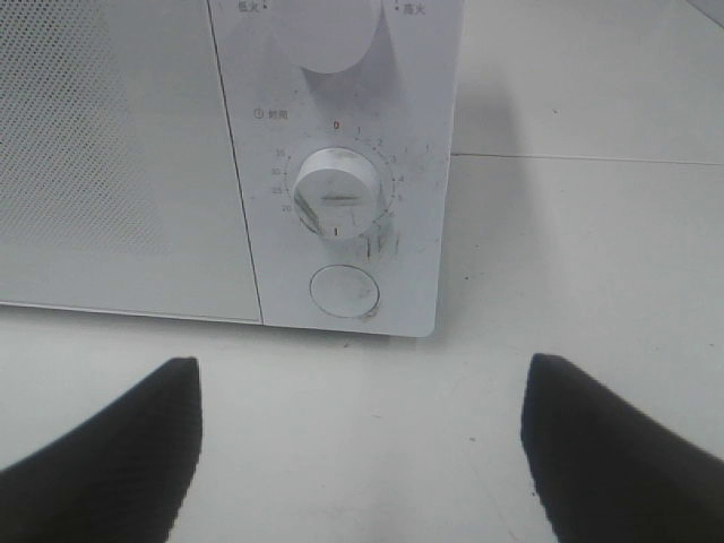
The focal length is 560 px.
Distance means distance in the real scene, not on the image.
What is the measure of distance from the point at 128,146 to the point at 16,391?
0.478 feet

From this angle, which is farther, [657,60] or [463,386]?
[657,60]

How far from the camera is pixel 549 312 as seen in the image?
33.8 centimetres

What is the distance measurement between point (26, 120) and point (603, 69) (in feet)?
2.082

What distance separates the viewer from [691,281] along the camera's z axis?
36.2 centimetres

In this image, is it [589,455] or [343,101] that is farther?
[343,101]

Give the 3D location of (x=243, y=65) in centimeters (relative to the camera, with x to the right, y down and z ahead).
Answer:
(-4.6, -7.2, 22.2)

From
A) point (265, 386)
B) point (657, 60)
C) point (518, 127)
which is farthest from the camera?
point (657, 60)

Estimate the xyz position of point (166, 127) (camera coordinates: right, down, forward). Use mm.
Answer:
(-84, -52, 243)

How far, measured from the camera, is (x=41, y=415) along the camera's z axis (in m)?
0.280

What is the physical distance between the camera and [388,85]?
0.717 feet

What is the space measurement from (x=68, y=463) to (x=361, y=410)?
0.214 meters

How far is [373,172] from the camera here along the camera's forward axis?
0.238 metres

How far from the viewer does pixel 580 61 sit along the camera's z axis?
706 mm

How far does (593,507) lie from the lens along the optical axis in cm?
9.2

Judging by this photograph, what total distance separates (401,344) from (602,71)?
0.521 metres

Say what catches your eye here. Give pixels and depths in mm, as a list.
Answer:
- round button (342,289): 283 mm
- timer knob (335,196): 232 mm

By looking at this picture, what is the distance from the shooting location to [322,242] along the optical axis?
268mm
